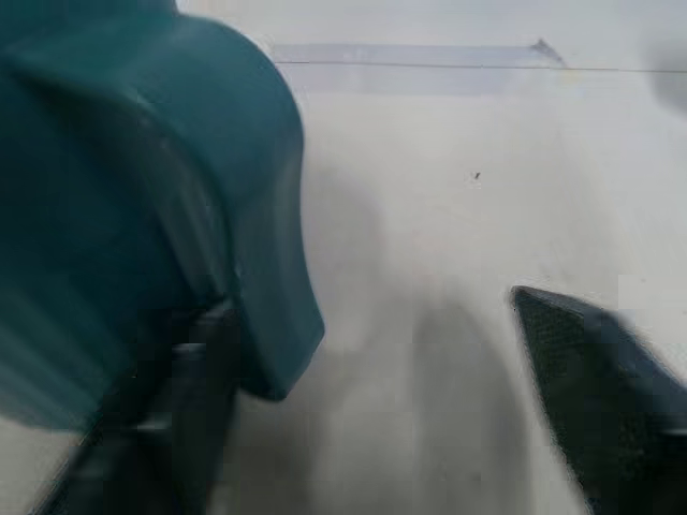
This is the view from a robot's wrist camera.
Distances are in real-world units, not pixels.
> Calculate the distance from the point at (545, 273) to the point at (307, 472).
In the real scene, the point at (545, 273) and the point at (307, 472) are separated by 3.4in, point to point.
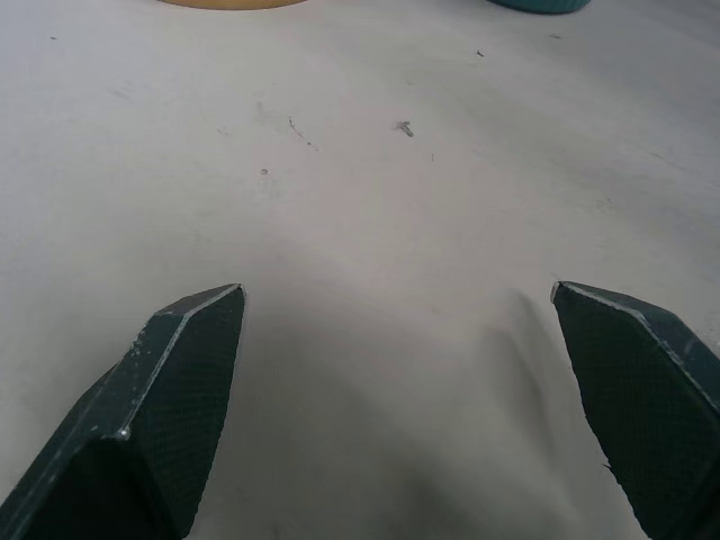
> Calculate the distance from the point at (215, 280) to the point at (699, 188).
In the real scene, the point at (215, 280) and the point at (699, 188) are separated by 6.4in, point to point.
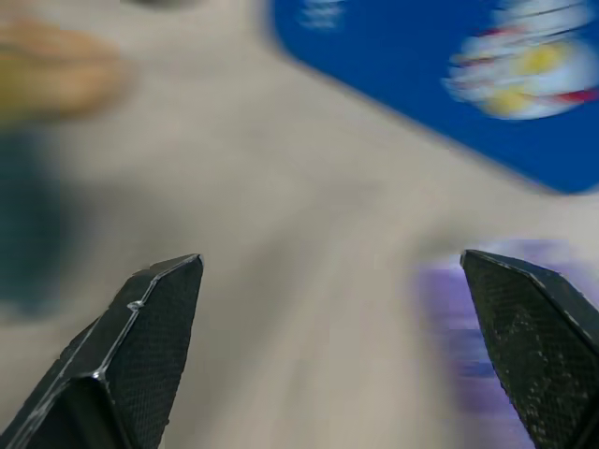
> Calculate the distance from the point at (594, 74) to the point at (551, 331).
In the real scene, the point at (594, 74) and the point at (551, 331) are separated by 10.6in, point to point.
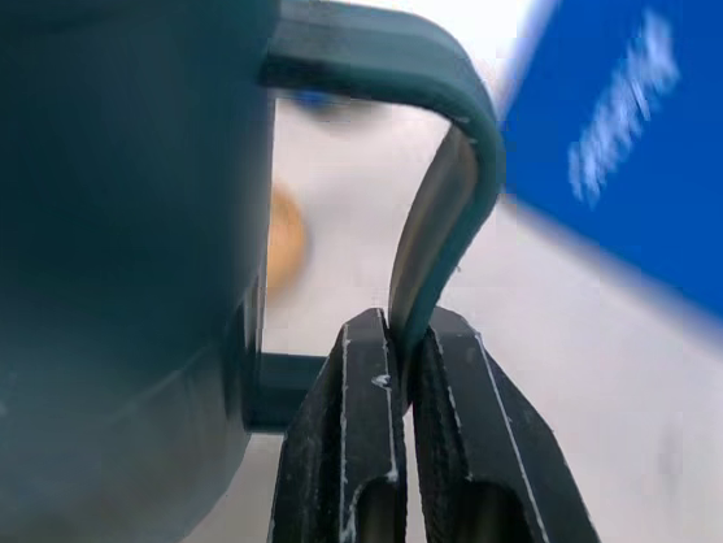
> Calculate the distance from the point at (52, 3) to the point at (240, 405).
In the real scene, the point at (52, 3) and the point at (240, 405) are separated by 2.8in, point to point.
